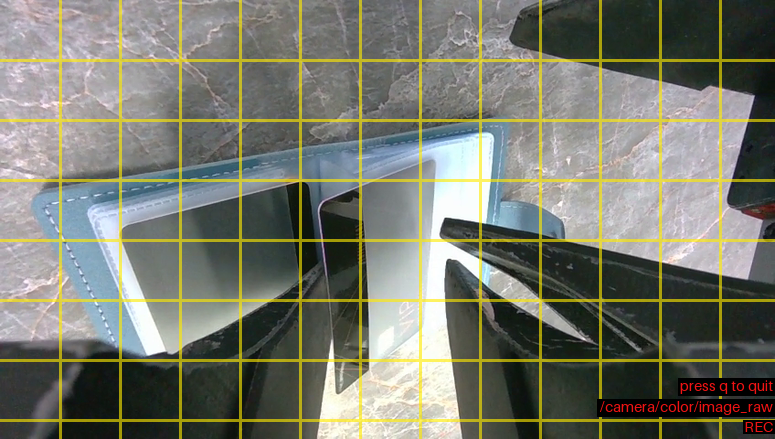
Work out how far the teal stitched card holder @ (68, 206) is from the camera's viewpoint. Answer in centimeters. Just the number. 10.8
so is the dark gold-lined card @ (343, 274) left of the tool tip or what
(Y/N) Y
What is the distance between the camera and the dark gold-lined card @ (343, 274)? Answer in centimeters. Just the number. 13.8
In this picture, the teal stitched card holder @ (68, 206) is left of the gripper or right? left
